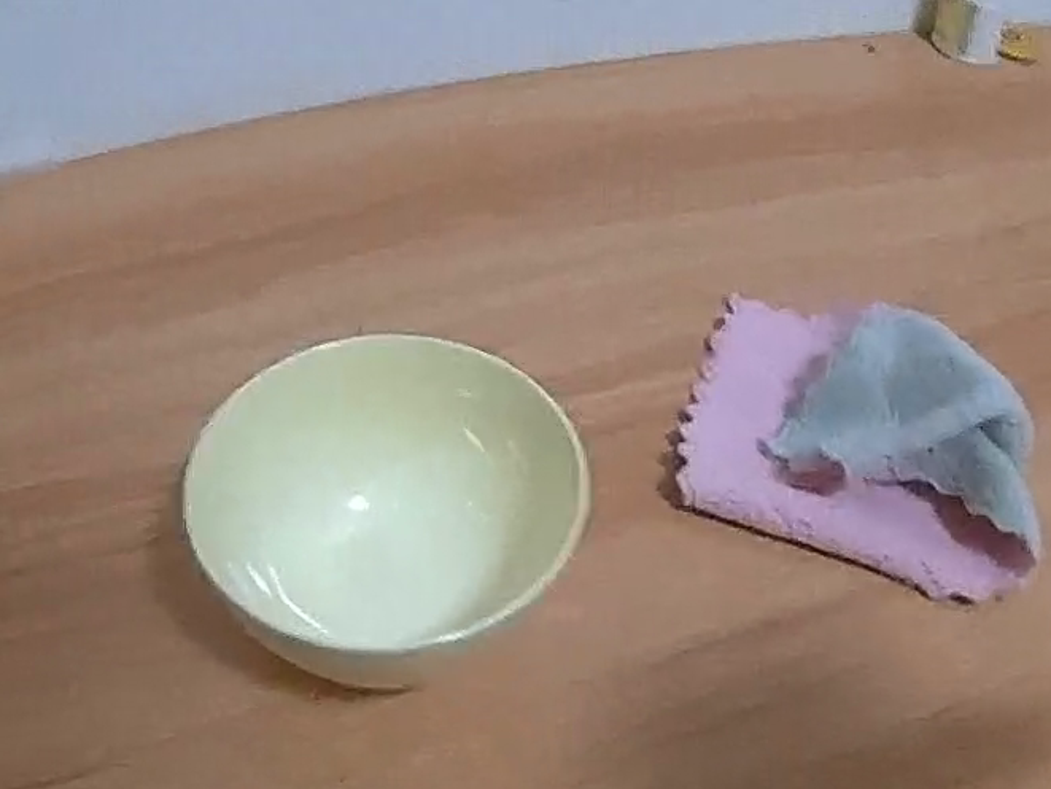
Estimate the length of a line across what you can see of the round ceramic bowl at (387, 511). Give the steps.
Real size ≈ 11.8 cm
Edges: (230, 610), (540, 385)
Size in the image = √((540 - 230)² + (610 - 385)²) = 383 px
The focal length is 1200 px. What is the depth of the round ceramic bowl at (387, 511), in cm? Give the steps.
Distance from the camera = focal length · real size / size in the image = 1200 · 11.8 / 383 = 37.0 cm
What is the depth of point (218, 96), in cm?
54.4
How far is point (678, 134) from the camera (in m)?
0.54
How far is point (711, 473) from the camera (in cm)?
40.8
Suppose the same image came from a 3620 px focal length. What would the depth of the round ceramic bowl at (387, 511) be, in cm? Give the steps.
Distance from the camera = focal length · real size / size in the image = 3620 · 11.8 / 383 = 111.5 cm
